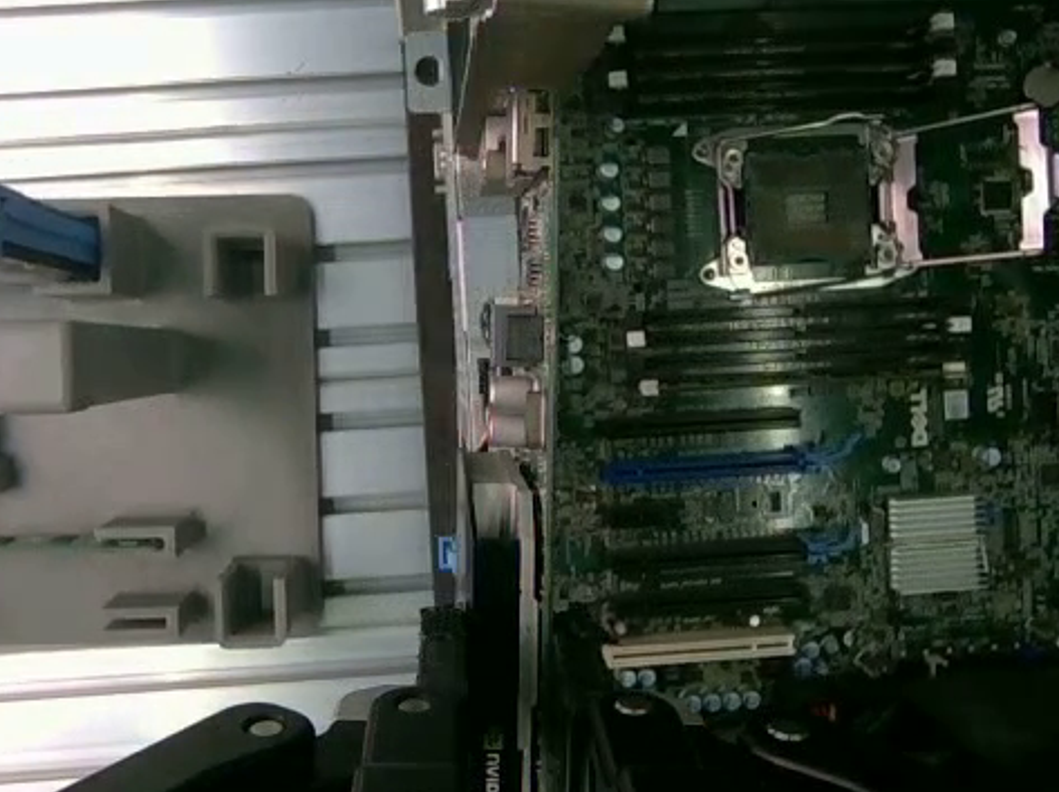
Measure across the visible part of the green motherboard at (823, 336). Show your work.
Actual size ~ 30.0 cm
Opposite edges: (819, 26), (829, 677)
Size in the image = sqrt((829 - 819)**2 + (677 - 26)**2) = 651 px
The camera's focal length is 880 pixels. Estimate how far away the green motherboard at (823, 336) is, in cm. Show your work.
Depth = focal length * actual size / size in the image = 880 * 30.0 / 651 = 40.6 cm
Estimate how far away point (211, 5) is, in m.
0.412
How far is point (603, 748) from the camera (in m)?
0.100
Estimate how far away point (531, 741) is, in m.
0.138
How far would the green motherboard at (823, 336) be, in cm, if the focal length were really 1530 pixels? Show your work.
Depth = focal length * actual size / size in the image = 1530 * 30.0 / 651 = 70.5 cm
